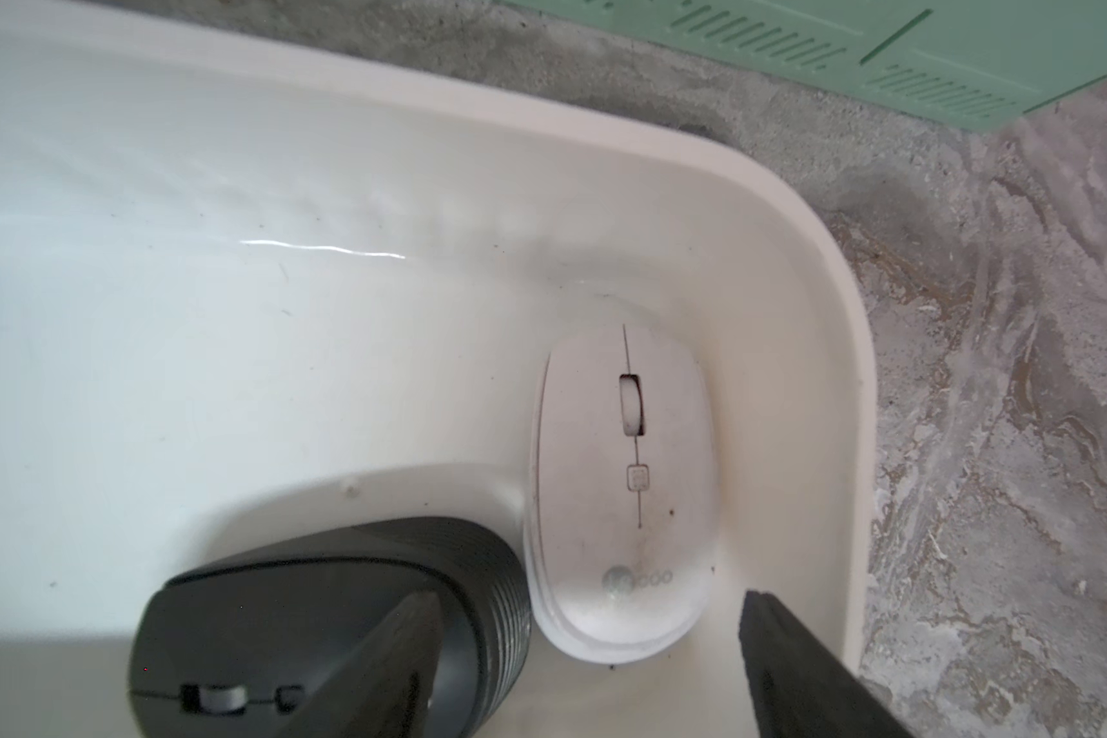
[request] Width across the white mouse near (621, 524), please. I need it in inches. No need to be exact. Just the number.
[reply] 2
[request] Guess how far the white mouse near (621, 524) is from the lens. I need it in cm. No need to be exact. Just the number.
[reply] 12
